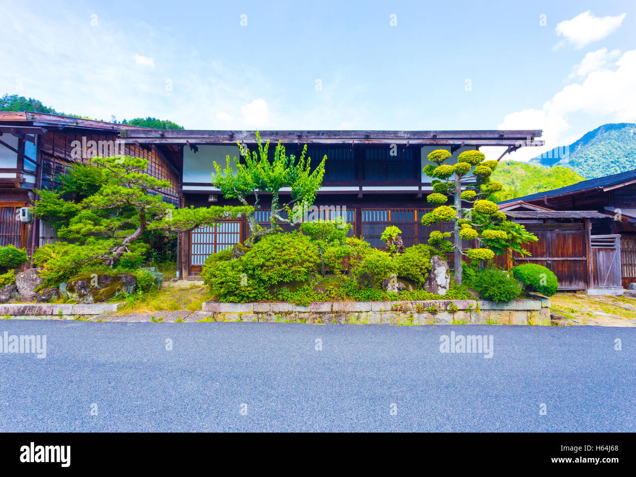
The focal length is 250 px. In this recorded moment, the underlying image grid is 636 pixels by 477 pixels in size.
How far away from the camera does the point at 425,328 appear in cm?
601

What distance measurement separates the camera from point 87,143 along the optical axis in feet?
37.1

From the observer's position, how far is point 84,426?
264 cm

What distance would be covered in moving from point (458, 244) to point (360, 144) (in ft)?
16.7

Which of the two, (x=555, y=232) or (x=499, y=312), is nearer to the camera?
(x=499, y=312)

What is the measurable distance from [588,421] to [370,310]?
401cm

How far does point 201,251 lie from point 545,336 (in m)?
11.4

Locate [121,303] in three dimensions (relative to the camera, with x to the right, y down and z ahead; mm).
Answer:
(-5394, 1784, 6899)

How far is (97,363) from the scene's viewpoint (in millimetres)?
4143

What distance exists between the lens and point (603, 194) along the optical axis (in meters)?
11.1

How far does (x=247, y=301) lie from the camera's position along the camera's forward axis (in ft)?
21.6

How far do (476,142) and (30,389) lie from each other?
42.7 feet

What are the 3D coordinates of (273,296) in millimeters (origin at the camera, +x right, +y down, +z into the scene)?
(-1179, 1546, 6676)

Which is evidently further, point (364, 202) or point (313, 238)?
point (364, 202)

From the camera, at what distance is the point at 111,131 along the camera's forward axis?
11.3 m

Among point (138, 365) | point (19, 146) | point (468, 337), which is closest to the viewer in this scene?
point (138, 365)

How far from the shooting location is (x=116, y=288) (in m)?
7.18

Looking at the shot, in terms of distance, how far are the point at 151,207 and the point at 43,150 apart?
6575 millimetres

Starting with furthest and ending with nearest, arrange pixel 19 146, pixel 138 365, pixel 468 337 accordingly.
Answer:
pixel 19 146, pixel 468 337, pixel 138 365

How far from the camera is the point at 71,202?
9073 millimetres

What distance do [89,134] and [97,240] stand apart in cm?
686

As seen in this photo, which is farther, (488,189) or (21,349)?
(488,189)

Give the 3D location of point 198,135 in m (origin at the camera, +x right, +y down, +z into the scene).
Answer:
(-4.62, -4.01, 9.73)
